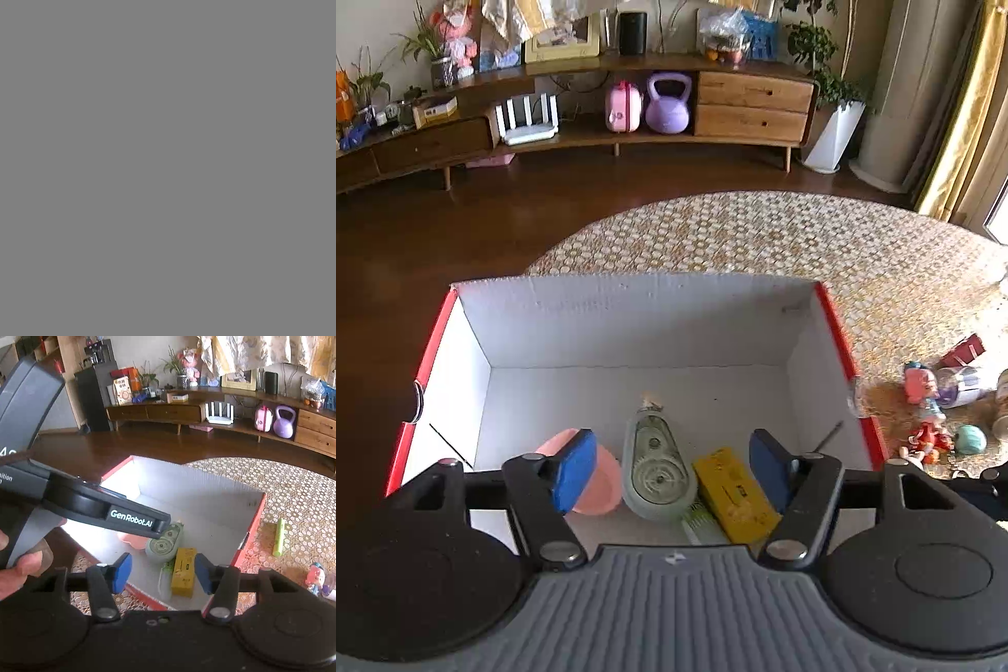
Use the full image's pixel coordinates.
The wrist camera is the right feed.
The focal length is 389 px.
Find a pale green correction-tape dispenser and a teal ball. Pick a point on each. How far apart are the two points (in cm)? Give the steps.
Pale green correction-tape dispenser: at (657, 465), depth ≈ 25.5 cm
Teal ball: at (970, 440), depth ≈ 28.8 cm
Difference across the image ≈ 30.0 cm
Depth difference = 28.8 − 25.5 = 3.3 cm
Total distance = √(difference across the image² + depth difference²) = √(30.0² + 3.3²) = 30.2 cm
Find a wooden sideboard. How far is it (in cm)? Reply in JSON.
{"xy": [754, 105], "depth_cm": 135.8}
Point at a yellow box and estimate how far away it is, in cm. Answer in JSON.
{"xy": [737, 496], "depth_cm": 24.6}
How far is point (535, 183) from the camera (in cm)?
148.3
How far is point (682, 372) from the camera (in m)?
0.343
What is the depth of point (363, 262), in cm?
117.2
